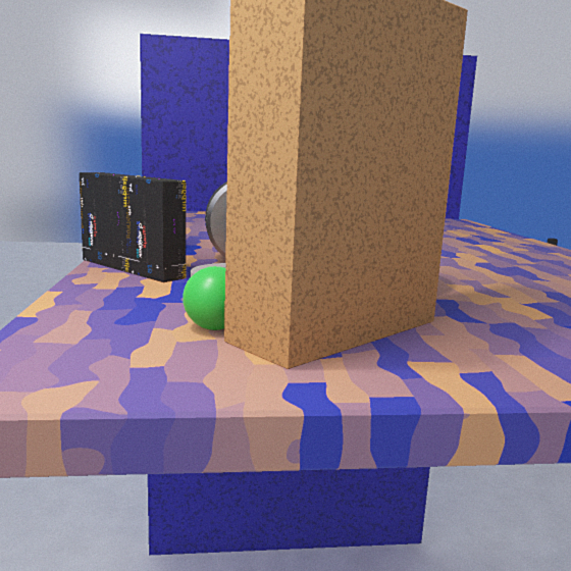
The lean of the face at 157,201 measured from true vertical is 0°.
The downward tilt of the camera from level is 14°.
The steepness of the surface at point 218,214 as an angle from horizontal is 90°.
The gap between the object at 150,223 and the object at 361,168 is 0.147 meters.
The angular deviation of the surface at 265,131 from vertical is 0°.
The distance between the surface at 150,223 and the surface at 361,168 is 0.224 meters.
